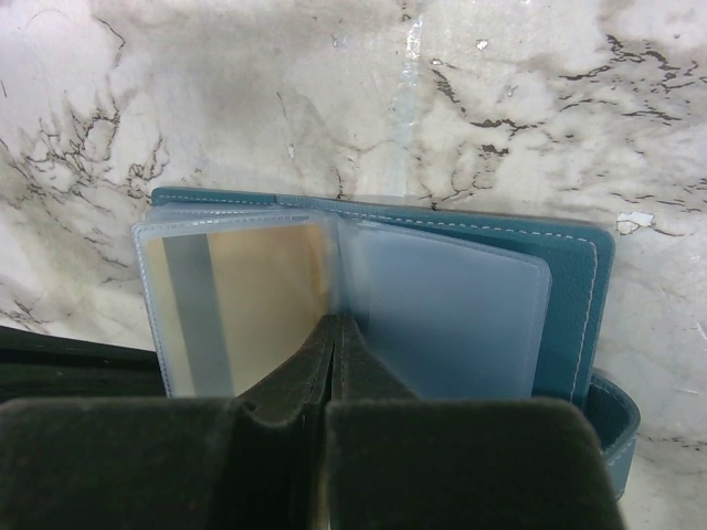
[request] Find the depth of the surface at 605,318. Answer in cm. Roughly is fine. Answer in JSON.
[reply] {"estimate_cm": 11}
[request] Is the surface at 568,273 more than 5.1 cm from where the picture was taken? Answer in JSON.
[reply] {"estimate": true}
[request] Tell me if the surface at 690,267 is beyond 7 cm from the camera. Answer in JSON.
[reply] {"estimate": true}
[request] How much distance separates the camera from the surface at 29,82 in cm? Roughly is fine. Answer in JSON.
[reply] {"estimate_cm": 19}
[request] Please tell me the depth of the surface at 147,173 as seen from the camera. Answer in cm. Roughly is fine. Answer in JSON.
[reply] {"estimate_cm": 17}
